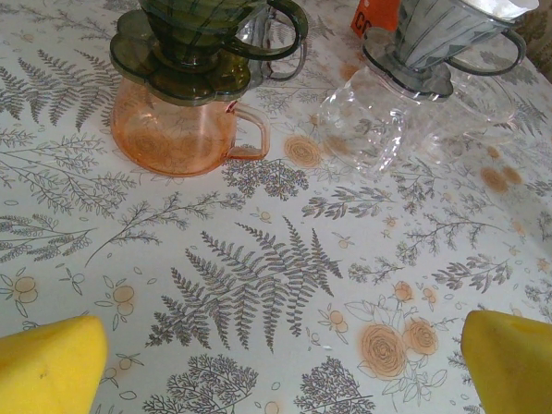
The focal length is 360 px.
> Can you tell me the distance from the gripper's fingers to the dripper located at (201, 14) (inches)? No need to be exact. Answer in JSON.
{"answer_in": 7}
